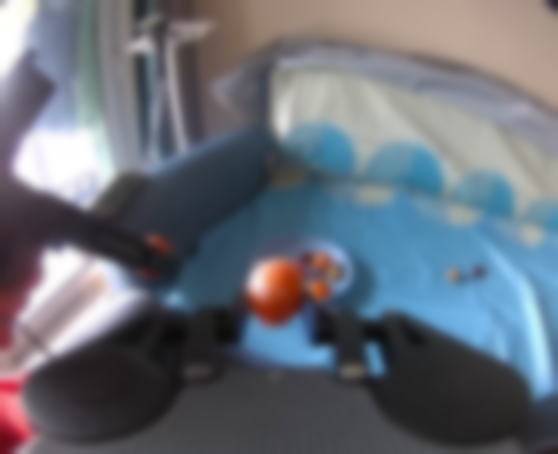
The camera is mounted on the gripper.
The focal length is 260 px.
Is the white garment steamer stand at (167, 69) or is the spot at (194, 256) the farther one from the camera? Probably the white garment steamer stand at (167, 69).
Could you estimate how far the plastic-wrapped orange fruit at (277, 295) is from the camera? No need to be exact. I'd estimate 13 cm.
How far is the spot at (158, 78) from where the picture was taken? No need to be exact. 79 cm, roughly.
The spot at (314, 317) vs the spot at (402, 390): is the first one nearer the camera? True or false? false
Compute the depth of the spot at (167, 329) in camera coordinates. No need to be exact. 8 cm or so.
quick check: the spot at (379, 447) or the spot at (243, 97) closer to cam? The spot at (379, 447).
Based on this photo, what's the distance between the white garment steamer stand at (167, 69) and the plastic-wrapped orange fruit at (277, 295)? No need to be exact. About 99 cm.
